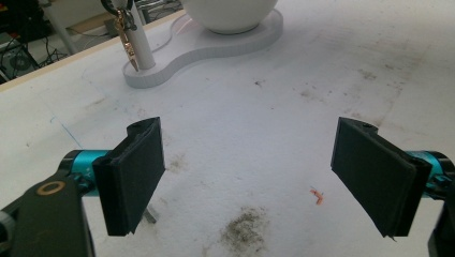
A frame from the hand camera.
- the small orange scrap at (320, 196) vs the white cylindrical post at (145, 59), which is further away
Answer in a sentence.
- Between the small orange scrap at (320, 196) and the white cylindrical post at (145, 59), the one lying at greater depth is the white cylindrical post.
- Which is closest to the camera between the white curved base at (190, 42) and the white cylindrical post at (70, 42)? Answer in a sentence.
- Weighing the white curved base at (190, 42) against the white cylindrical post at (70, 42) for camera distance, the nearer is the white curved base.
